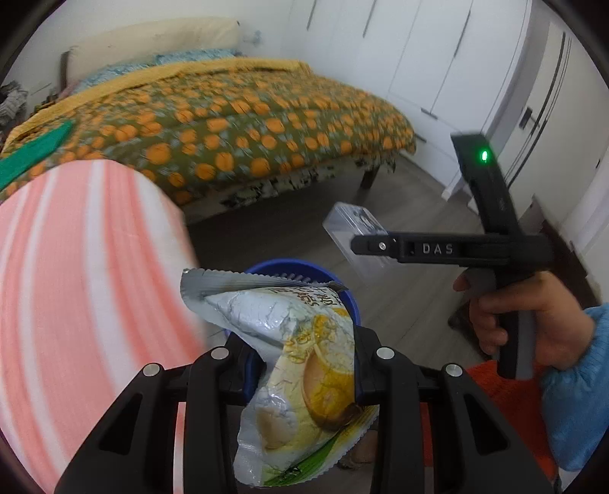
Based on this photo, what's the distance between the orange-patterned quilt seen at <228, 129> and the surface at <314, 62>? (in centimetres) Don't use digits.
two hundred eight centimetres
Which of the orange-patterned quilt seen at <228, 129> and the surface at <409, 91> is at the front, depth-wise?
the orange-patterned quilt seen at <228, 129>
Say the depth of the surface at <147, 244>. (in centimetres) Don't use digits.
eighteen centimetres
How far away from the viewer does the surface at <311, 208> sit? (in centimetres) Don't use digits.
one hundred one centimetres
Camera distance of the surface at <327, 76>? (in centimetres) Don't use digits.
one hundred seventy-two centimetres
